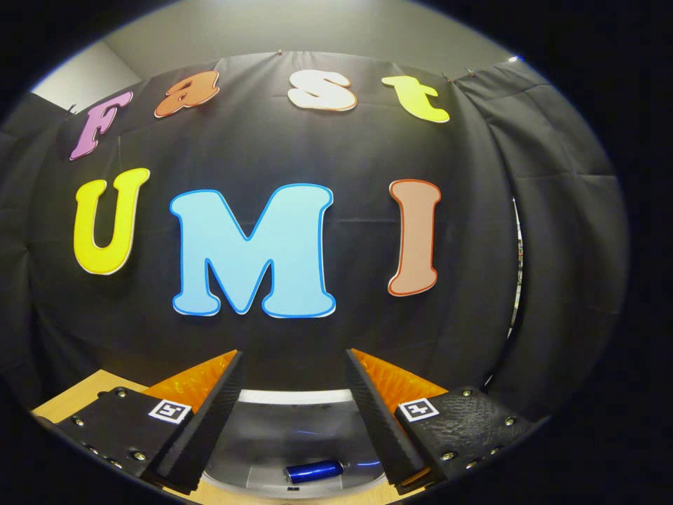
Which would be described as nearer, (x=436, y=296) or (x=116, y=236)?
(x=116, y=236)

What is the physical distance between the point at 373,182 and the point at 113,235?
616 millimetres

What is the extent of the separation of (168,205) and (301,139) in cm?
33.6

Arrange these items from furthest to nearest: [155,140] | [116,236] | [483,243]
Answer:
[483,243]
[155,140]
[116,236]

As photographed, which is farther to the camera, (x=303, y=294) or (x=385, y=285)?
(x=385, y=285)

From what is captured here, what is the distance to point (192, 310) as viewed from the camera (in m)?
0.38

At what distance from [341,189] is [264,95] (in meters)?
0.37

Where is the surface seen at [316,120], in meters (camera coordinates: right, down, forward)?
(-0.030, -0.353, 0.443)

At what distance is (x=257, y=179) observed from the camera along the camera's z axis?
0.41 meters

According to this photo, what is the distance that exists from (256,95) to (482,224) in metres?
0.71

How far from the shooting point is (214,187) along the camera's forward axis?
38.9 centimetres

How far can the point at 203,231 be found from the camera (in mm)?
378

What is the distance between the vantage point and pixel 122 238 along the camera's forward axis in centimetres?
32.2

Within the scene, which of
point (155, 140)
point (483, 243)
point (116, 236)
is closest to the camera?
point (116, 236)

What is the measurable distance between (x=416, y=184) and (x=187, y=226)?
1.686 ft

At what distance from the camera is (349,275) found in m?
0.45

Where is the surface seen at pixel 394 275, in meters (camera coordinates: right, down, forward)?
(0.131, 0.058, 0.485)

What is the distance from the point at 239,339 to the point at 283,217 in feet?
1.00

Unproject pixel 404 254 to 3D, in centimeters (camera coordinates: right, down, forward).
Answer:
(15.5, 0.5, 48.6)

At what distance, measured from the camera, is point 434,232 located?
51.1 centimetres

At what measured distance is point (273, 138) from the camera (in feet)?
1.38

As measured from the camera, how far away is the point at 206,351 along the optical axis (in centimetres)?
39.5

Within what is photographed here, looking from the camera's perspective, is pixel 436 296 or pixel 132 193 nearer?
pixel 132 193
